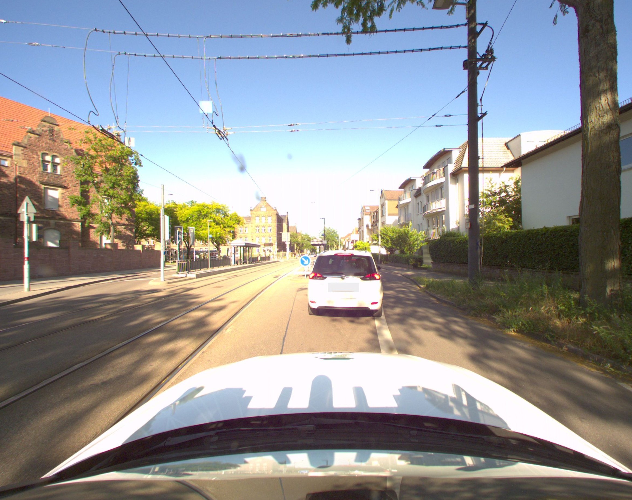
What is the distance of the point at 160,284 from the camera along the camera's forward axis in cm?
1446

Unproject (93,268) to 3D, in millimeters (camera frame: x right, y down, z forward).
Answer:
(-18945, 1597, 23547)

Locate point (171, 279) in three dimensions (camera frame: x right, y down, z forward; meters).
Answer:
(-8.59, 1.74, 16.19)

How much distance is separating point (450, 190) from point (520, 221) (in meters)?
7.64

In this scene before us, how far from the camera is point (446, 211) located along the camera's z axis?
24756 millimetres

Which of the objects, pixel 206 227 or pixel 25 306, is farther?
pixel 206 227

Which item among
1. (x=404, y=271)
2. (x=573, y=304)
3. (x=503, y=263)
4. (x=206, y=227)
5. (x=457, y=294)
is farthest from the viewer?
(x=206, y=227)

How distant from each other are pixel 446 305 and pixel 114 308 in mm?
10069

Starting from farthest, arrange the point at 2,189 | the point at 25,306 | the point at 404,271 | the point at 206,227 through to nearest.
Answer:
the point at 206,227, the point at 2,189, the point at 404,271, the point at 25,306

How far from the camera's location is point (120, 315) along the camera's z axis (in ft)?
24.1

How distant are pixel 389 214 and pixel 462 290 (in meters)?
43.2

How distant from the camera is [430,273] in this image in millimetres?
16764

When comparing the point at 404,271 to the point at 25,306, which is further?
the point at 404,271

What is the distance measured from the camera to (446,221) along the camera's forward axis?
24.8 metres

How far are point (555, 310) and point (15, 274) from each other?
25.7 m

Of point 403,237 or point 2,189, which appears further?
point 2,189

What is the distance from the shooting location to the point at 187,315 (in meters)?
6.97

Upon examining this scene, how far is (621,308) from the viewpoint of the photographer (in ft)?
13.5

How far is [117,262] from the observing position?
87.5ft

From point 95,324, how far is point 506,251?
14210mm

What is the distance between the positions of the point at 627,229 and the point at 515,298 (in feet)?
13.5

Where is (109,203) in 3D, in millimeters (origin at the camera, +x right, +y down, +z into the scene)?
(-24051, -5311, 32143)

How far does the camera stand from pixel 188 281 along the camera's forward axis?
16351mm
